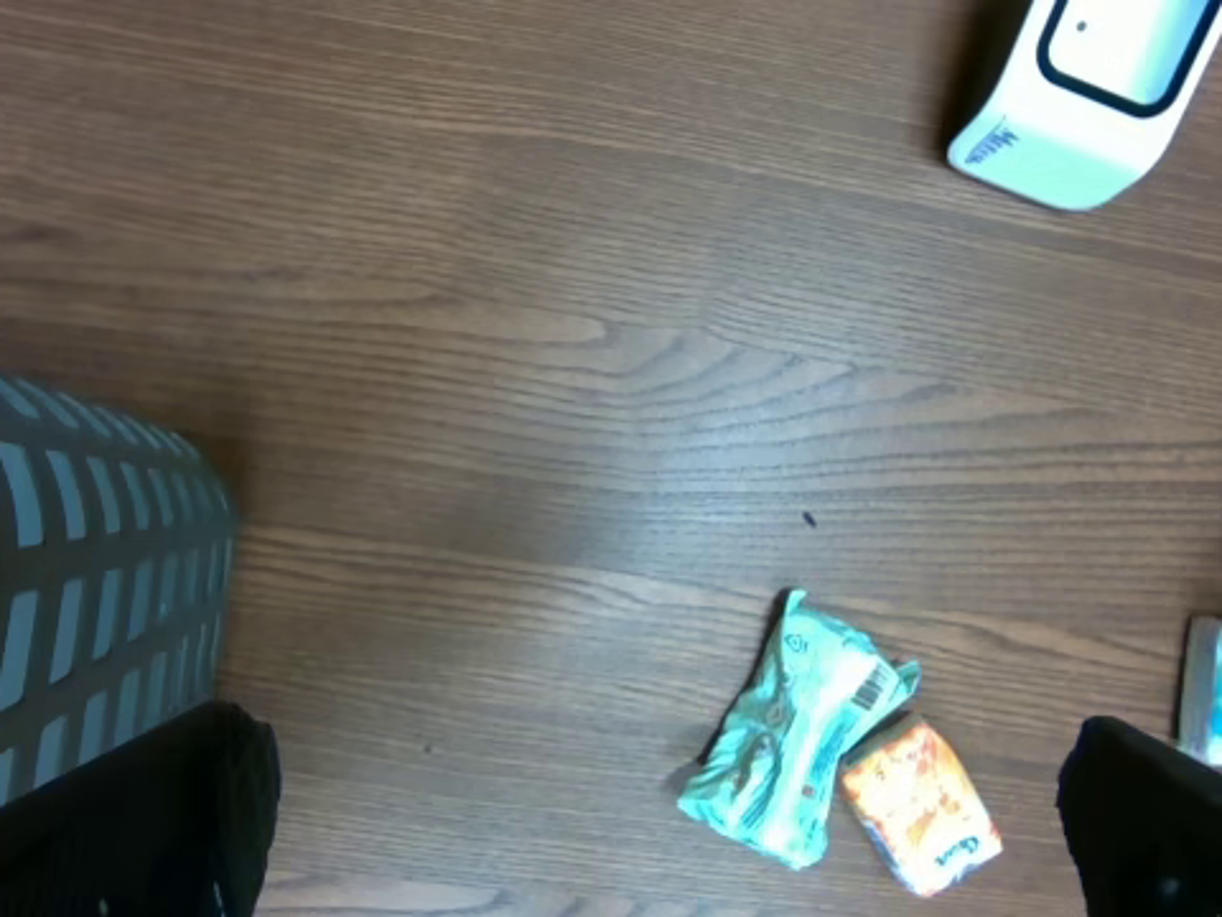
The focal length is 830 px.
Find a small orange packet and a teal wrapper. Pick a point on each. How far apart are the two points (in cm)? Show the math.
Small orange packet: pixel (907, 788), depth: about 40.3 cm
Teal wrapper: pixel (823, 691), depth: about 39.6 cm
Difference in the image plane: about 6.5 cm
Depth difference = 40.3 - 39.6 = 0.7 cm
Straight-line distance = sqrt(difference in the image plane^2 + depth difference^2) = sqrt(6.5^2 + 0.7^2) = 6.5 cm
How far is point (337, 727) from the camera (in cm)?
39.4
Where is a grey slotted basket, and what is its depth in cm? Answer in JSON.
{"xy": [92, 526], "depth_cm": 22.0}
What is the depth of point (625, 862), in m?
0.411
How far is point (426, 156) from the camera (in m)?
0.401
